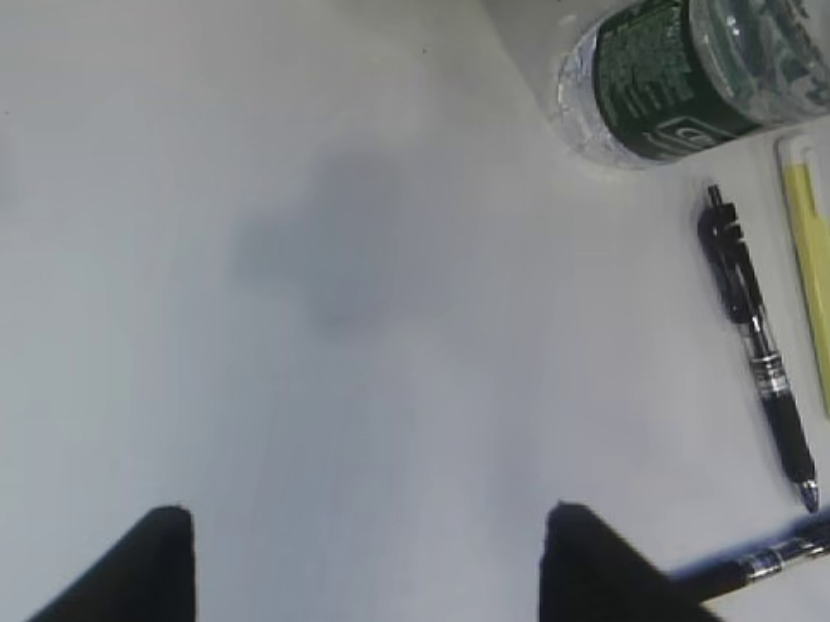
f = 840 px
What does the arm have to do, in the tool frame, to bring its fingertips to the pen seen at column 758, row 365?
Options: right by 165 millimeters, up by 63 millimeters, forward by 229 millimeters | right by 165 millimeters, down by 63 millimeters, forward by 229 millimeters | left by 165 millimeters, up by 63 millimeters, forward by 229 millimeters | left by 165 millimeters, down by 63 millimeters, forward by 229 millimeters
right by 165 millimeters, down by 63 millimeters, forward by 229 millimeters
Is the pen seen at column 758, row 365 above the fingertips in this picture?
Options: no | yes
yes
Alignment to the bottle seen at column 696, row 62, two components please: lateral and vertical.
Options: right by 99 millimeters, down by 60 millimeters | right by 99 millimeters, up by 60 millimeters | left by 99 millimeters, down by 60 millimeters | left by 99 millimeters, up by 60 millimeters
right by 99 millimeters, up by 60 millimeters
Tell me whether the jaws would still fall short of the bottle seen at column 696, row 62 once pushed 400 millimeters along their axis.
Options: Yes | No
No
